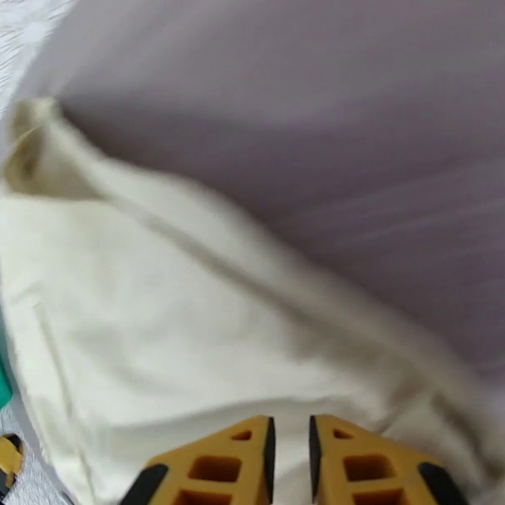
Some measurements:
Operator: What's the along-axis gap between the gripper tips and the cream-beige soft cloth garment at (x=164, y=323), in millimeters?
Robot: about 46 millimeters
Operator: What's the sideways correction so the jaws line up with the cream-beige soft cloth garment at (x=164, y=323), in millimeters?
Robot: left 55 millimeters
